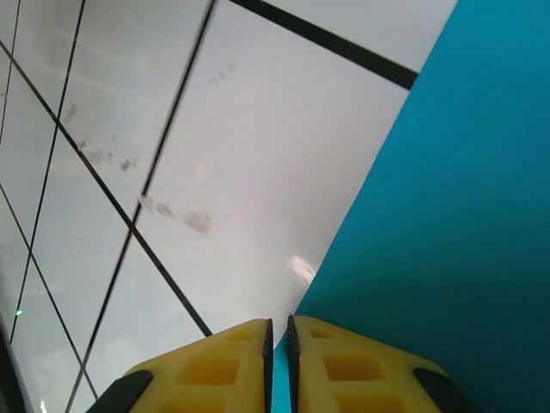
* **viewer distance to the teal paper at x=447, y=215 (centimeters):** 6.7
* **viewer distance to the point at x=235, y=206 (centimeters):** 10.9
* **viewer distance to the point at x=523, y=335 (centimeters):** 6.0
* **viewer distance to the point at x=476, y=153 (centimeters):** 6.3
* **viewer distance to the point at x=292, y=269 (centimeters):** 9.6
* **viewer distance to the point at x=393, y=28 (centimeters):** 7.6
